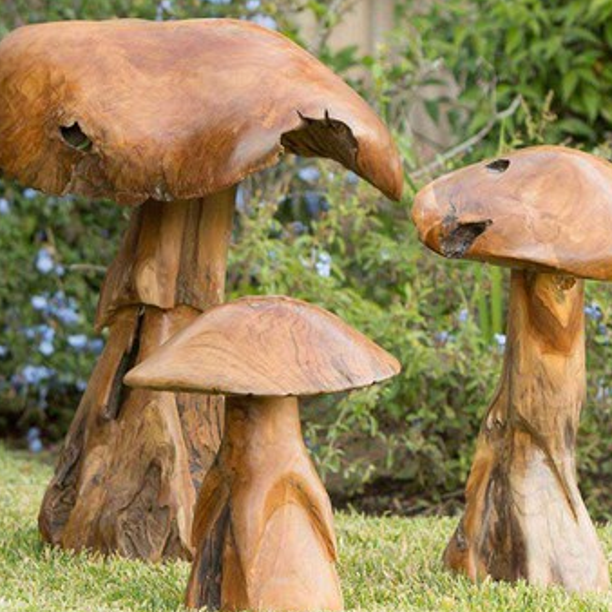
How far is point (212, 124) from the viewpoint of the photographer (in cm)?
389

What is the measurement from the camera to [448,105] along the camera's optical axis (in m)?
8.13

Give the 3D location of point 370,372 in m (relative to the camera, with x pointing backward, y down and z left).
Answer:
(-3.63, 0.13, -0.13)

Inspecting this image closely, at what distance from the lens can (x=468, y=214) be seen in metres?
3.76

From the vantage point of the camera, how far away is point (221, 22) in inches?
164

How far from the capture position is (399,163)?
4.09 m

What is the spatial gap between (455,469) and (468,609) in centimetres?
178

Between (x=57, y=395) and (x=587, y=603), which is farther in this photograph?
(x=57, y=395)

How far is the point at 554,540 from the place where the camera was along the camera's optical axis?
4004 mm

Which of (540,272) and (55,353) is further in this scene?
(55,353)

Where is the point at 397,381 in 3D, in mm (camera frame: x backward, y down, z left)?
(-5462, 228, -278)

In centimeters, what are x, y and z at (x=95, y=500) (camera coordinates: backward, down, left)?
(-429, 46, 50)

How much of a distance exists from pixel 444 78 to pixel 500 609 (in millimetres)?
4613

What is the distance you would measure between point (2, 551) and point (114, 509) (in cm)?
29

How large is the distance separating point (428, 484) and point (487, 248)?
6.80 ft

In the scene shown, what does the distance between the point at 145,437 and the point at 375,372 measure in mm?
851

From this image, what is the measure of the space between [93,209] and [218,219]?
295 centimetres

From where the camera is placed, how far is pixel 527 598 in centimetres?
386

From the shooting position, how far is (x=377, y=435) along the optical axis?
5396 mm

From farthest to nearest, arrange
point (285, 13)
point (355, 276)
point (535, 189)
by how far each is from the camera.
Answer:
point (285, 13) > point (355, 276) > point (535, 189)

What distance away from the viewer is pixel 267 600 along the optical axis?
145 inches

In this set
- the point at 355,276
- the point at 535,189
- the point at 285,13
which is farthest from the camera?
the point at 285,13

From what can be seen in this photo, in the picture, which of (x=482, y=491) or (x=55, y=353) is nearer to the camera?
(x=482, y=491)
